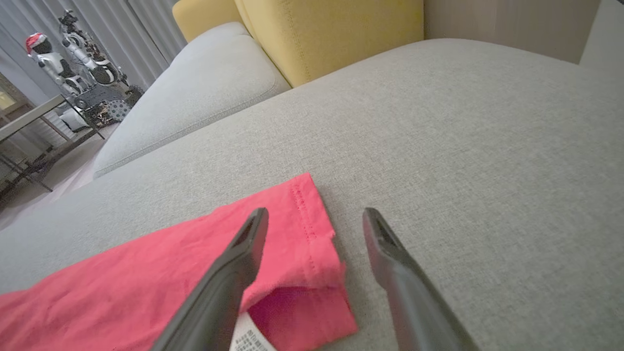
[INFO] nearer the camera, the surface at (321, 121) or the surface at (92, 35): The surface at (321, 121).
[INFO] the surface at (92, 70) z distance from camera: 219cm.
[INFO] the surface at (122, 230) depth value: 24cm.
